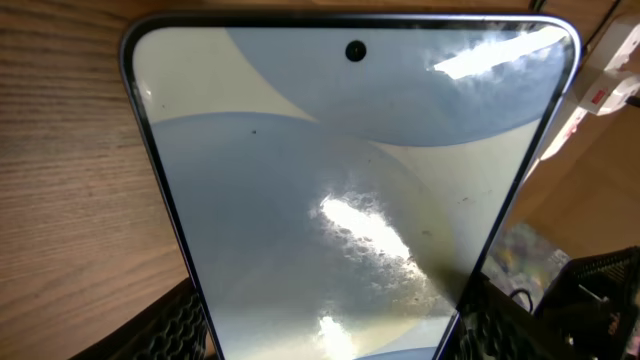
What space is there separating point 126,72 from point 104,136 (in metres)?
0.119

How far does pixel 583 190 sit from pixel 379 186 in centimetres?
95.8

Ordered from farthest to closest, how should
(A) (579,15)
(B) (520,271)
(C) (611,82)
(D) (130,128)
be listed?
(B) (520,271)
(C) (611,82)
(A) (579,15)
(D) (130,128)

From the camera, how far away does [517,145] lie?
68 mm

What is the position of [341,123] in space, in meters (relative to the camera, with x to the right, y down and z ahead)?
(0.004, -0.011, 0.064)

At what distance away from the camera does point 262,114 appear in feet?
0.206

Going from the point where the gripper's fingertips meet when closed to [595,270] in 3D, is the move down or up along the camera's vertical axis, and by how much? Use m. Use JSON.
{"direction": "down", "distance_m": 0.067}

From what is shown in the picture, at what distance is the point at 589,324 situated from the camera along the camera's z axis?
29.9 centimetres

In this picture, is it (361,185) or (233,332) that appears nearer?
(361,185)

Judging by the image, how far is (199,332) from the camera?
0.287 ft

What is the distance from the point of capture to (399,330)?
0.102 m

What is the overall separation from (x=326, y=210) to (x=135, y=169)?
0.142 meters

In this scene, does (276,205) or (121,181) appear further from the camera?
(121,181)

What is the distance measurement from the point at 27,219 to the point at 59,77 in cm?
7.8

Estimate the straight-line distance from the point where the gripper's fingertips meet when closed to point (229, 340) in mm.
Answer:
33

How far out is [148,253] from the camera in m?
0.217

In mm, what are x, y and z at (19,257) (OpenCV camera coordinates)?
(-159, 40, 170)

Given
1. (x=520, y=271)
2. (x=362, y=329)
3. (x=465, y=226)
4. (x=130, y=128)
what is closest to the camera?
(x=465, y=226)

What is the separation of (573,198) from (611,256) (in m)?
0.561

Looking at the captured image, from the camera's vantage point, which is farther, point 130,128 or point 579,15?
point 579,15

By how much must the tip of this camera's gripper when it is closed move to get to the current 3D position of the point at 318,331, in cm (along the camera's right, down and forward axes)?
(0.0, 1.3, 0.6)

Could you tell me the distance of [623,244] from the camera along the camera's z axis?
749 mm

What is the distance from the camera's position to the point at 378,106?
2.47 inches

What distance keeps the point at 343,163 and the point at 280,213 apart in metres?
0.019

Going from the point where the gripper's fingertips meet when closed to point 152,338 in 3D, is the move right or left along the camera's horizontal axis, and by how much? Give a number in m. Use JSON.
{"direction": "left", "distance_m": 0.032}

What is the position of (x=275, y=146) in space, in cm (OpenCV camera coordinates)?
(-0.9, -0.7, 6.6)

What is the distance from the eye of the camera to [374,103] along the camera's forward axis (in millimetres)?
62
